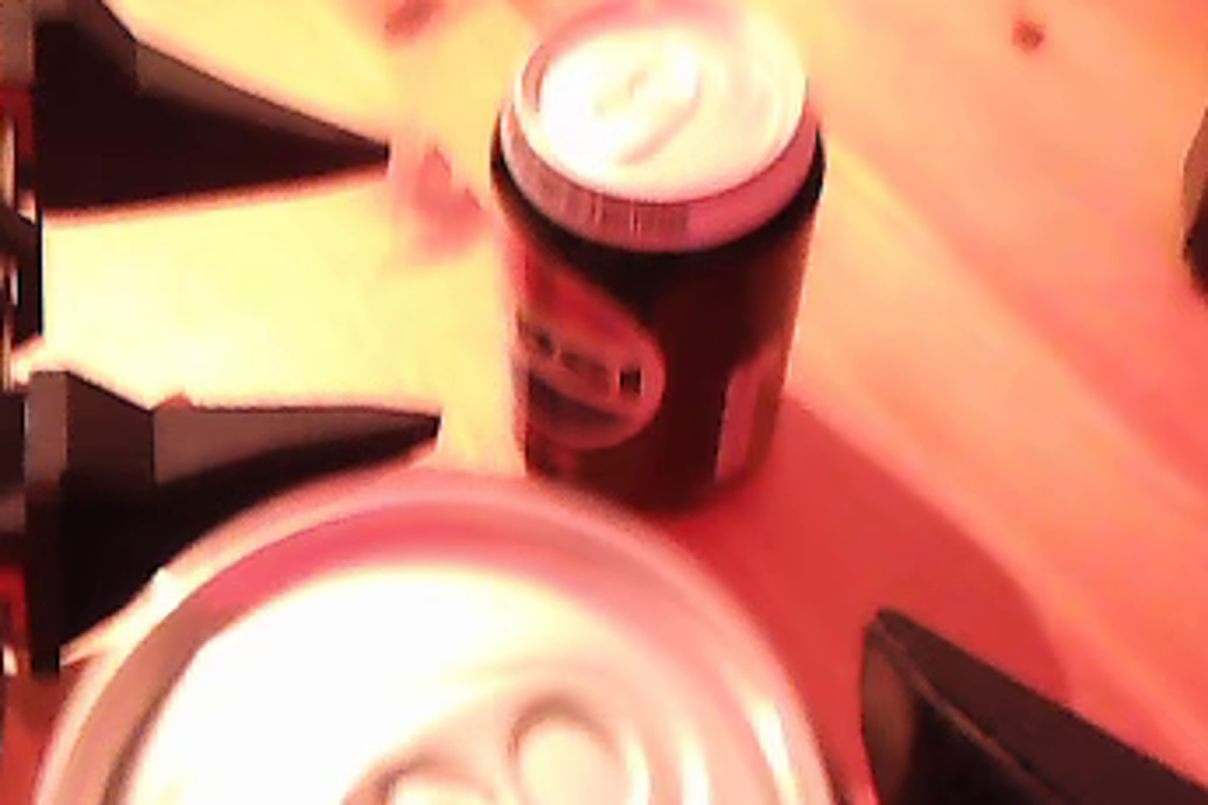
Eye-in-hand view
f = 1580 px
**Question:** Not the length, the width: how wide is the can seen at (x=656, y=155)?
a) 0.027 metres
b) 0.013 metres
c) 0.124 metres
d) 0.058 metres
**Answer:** d)

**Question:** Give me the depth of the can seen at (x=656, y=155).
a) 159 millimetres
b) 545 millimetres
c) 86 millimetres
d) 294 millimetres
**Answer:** d)

